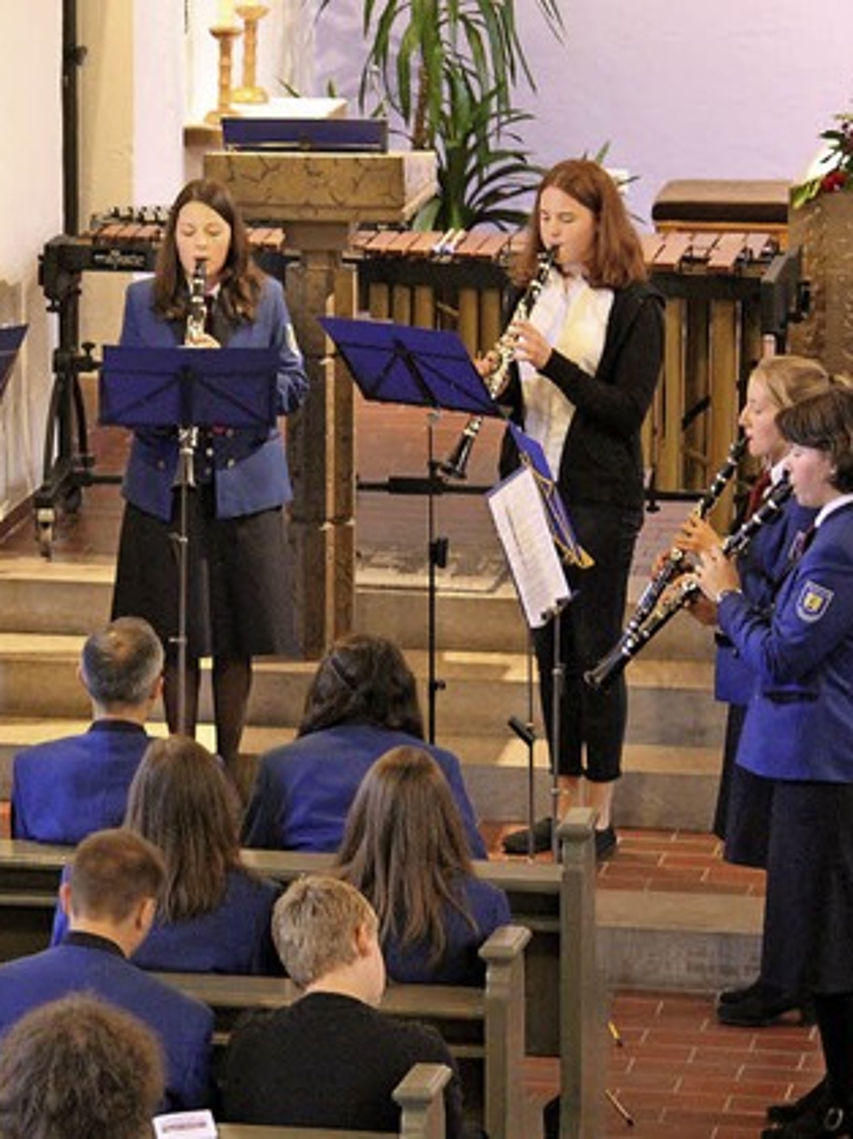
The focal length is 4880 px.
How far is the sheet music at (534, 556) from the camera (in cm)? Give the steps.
Endpoints: (508, 478), (553, 616)
Real size ~ 32.6 cm
Size in the image = sqrt((553 - 508)**2 + (616 - 478)**2) = 145 px
Distance from the camera = focal length * real size / size in the image = 4880 * 32.6 / 145 = 1097.2 cm
